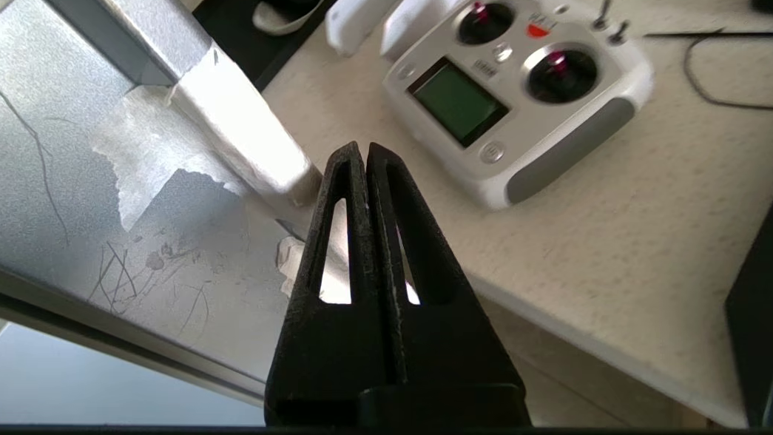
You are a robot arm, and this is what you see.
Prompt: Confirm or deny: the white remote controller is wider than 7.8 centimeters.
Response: Yes

